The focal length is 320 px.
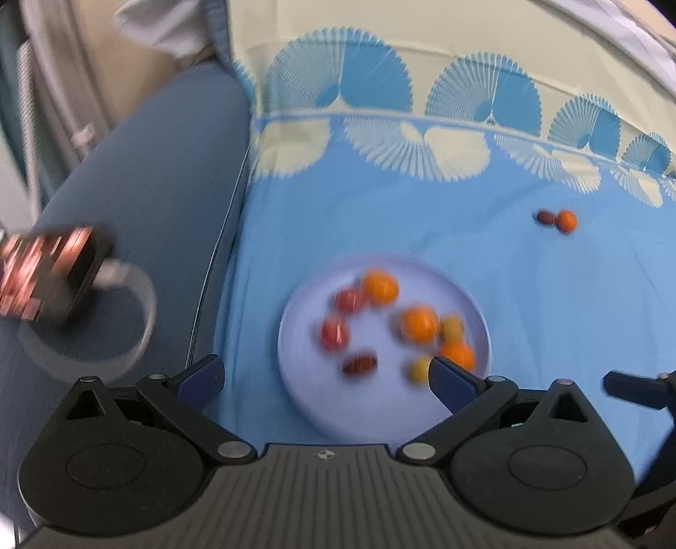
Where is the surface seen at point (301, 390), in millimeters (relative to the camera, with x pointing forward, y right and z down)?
(260, -24, 94)

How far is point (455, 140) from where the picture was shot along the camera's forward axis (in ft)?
1.67

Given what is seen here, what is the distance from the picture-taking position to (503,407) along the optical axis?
0.07 m

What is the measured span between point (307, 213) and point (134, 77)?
70.2 cm

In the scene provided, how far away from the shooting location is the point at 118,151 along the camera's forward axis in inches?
10.41

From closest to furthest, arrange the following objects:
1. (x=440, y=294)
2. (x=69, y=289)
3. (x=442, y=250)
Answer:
1. (x=69, y=289)
2. (x=440, y=294)
3. (x=442, y=250)

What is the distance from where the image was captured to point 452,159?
48.4cm

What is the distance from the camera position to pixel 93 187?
223 mm

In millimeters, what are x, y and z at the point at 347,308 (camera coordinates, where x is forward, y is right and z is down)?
(302, 17, 26)

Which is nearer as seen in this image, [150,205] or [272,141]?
[150,205]

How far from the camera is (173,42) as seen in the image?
410mm

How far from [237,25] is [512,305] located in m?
0.61

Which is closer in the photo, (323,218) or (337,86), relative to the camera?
(323,218)

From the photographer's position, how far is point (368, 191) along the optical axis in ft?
1.45

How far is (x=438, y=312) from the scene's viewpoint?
31.0 centimetres

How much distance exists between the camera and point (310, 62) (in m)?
0.44

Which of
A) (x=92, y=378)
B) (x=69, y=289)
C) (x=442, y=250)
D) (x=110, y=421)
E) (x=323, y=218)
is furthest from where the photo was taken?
(x=323, y=218)

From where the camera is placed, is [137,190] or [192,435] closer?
[192,435]

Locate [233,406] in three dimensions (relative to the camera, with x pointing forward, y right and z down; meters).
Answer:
(0.254, -0.084, 0.110)

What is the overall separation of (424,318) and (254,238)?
221 millimetres

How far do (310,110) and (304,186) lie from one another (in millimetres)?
164

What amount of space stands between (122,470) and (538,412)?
10.1 cm

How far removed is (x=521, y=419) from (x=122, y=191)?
313 millimetres
